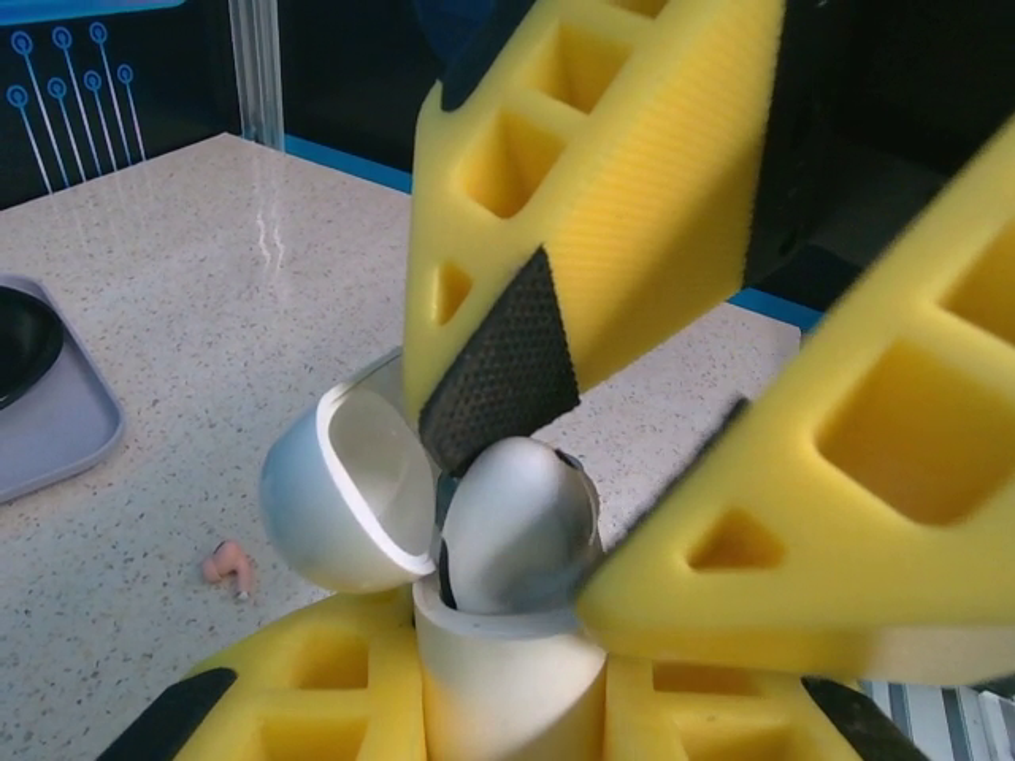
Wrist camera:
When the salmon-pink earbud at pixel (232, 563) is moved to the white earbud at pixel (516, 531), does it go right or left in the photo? right
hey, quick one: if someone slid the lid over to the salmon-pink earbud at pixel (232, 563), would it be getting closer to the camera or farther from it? farther
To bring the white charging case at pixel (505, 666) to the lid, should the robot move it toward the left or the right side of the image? left
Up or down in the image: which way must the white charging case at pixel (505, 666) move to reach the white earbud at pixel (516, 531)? up
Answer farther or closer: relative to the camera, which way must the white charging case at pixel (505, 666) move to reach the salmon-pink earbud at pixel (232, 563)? farther
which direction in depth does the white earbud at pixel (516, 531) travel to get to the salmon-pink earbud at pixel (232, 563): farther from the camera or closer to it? farther
